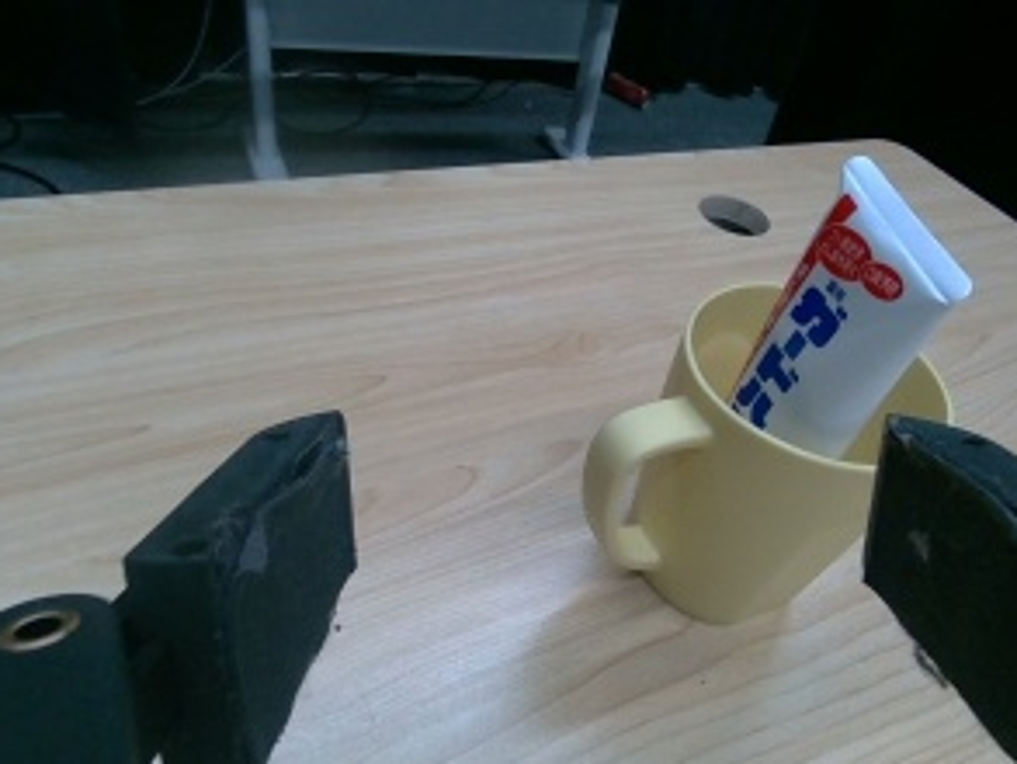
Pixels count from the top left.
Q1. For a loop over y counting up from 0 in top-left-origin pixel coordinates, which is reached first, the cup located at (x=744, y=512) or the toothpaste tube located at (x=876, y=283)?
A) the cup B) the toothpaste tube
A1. B

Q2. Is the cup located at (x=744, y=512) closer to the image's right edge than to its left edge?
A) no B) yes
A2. B

